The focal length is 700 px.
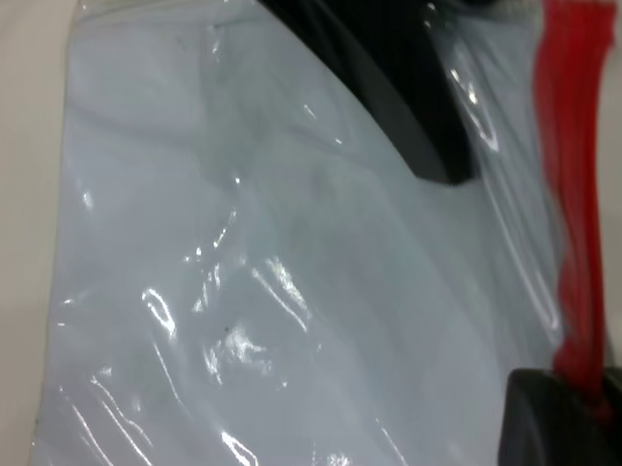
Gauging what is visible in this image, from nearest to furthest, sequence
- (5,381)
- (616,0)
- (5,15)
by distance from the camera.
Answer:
1. (616,0)
2. (5,381)
3. (5,15)

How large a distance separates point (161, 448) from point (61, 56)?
0.558 ft

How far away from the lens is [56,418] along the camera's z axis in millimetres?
267

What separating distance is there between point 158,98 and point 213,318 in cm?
9.4

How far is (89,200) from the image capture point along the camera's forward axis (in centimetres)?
28.5

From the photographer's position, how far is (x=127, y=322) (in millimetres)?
269

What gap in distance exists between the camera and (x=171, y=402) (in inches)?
10.09

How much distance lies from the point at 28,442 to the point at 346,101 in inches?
6.98

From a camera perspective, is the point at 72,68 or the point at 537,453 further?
the point at 72,68

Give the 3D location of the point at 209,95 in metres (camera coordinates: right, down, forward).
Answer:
(-0.040, -0.055, 0.279)

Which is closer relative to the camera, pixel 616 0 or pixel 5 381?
pixel 616 0

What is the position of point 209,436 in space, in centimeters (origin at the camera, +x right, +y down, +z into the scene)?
(-3.6, 7.3, 25.0)

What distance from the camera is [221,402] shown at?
0.251 meters

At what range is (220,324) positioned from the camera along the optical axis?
0.846 feet

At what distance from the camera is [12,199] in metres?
0.294

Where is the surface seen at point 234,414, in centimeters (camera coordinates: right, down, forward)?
(-2.7, 6.5, 24.9)

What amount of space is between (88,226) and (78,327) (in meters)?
0.041

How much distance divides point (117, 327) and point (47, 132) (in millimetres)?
91

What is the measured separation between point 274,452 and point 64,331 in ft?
0.322

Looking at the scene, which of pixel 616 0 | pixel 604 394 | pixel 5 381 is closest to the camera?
pixel 604 394

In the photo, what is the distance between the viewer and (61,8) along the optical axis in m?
0.308

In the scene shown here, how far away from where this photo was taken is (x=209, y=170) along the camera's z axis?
273mm

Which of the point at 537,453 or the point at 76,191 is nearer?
the point at 537,453
